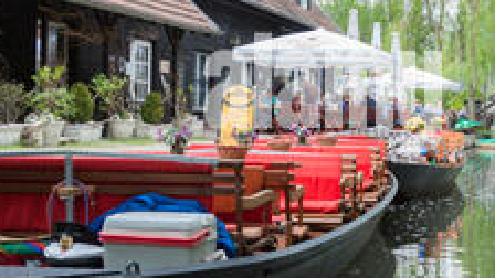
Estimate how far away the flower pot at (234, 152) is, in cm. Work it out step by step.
Opposite edges: (216, 150), (247, 152)
True size ≈ 31.2 cm
Apparent size = √((247 − 216)² + (152 − 150)²) = 31 px
Focal length ≈ 780 px
Distance from the camera = focal length × true size / apparent size = 780 × 31.2 / 31 = 785.0 cm
